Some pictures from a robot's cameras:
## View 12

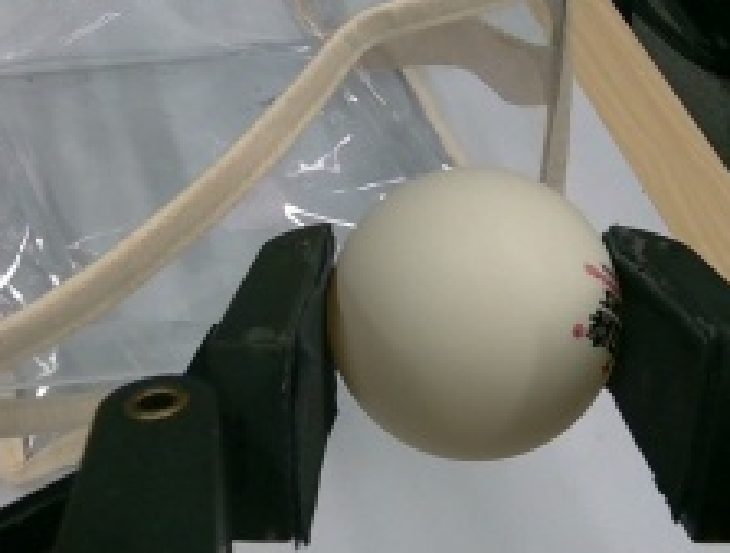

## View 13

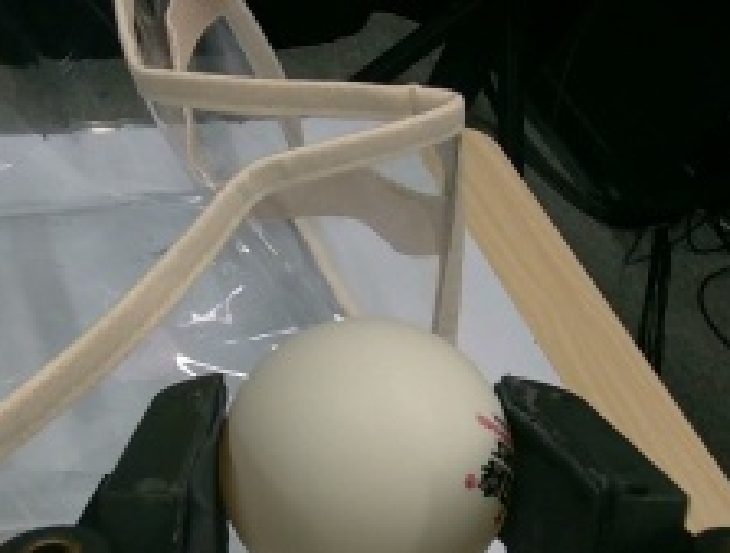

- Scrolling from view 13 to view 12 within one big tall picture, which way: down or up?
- Down.
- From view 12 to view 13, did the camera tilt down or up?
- Up.
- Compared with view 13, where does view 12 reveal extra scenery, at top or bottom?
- Bottom.
